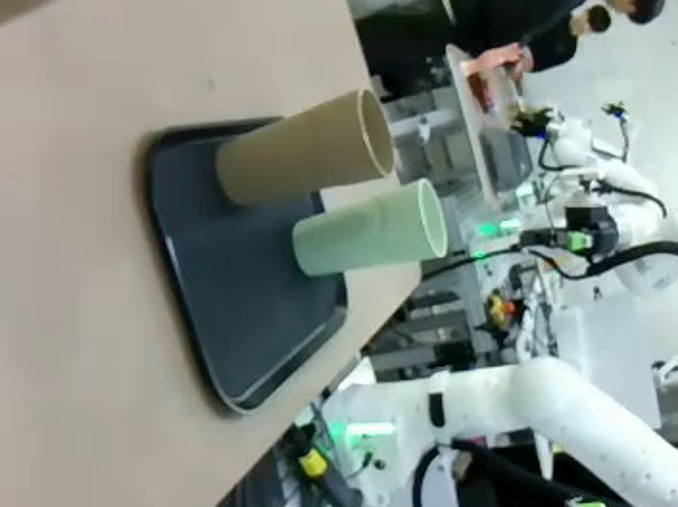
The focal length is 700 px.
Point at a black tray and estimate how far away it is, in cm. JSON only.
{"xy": [258, 315], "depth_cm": 68.9}
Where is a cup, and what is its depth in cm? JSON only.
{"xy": [335, 143], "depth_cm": 60.7}
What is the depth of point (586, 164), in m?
2.430
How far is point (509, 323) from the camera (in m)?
2.596
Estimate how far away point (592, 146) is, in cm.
250.7
